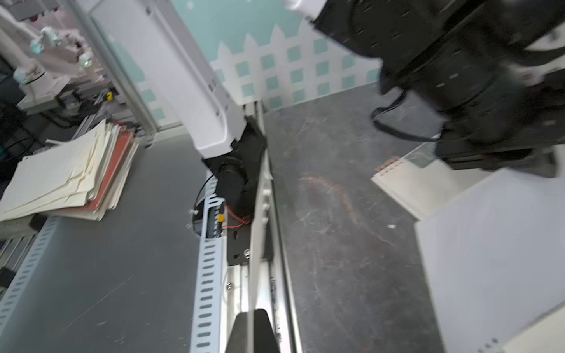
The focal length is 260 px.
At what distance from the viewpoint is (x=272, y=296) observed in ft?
1.115

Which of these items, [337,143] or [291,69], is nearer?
[337,143]

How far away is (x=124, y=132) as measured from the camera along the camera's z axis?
1.956 ft

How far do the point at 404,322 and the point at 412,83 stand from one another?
0.234 m

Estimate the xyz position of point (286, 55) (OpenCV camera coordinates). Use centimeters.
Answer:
(0.5, -24.3, 57.7)

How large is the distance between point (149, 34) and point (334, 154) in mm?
347

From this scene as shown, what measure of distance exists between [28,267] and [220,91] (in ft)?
1.687

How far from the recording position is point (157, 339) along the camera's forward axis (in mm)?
325

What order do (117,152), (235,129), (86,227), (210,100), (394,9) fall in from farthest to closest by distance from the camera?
(117,152) > (86,227) > (235,129) > (210,100) > (394,9)

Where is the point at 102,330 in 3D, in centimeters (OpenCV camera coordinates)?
(-26.2, 20.8, 34.4)

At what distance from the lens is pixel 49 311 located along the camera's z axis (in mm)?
376

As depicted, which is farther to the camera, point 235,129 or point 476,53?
point 235,129

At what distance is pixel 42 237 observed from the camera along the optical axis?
488 millimetres

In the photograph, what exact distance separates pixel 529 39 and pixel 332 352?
11.87 inches

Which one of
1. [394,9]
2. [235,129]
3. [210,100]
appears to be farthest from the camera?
[235,129]

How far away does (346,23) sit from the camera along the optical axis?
19.3 cm

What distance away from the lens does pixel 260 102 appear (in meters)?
0.635

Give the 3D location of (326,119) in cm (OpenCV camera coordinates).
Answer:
(8.6, -10.8, 55.8)

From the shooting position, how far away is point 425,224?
0.370 meters

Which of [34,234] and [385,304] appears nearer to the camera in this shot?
[385,304]

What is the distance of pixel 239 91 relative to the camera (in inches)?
24.40

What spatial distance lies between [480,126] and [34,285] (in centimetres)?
66.9

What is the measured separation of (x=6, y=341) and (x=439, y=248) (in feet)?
2.105
